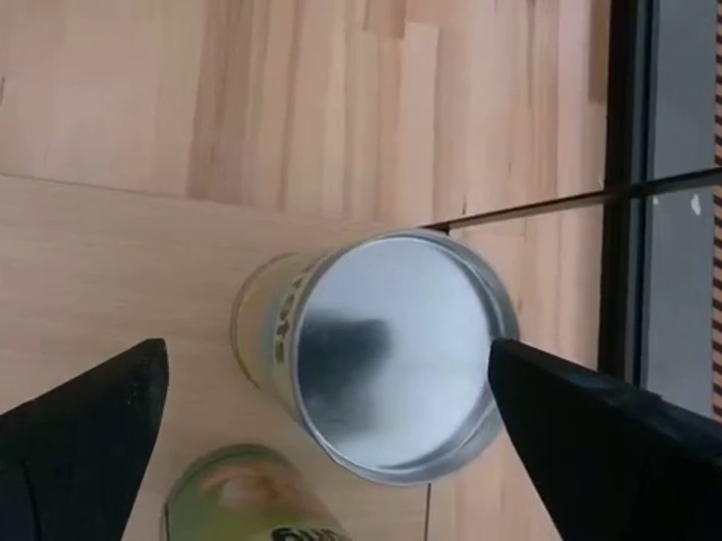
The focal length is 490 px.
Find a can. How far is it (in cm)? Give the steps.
Location: (370, 320)
Opposite edges: (356, 243), (405, 484)
Size in pixels = √((405 − 356)² + (484 − 243)²) = 246 px
True size ≈ 6.6 cm
Depth = focal length × true size ÷ size in pixels = 490 × 6.6 ÷ 246 = 13.1 cm
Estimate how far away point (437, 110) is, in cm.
29.8
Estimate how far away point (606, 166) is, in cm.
32.9
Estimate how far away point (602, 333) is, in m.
0.32
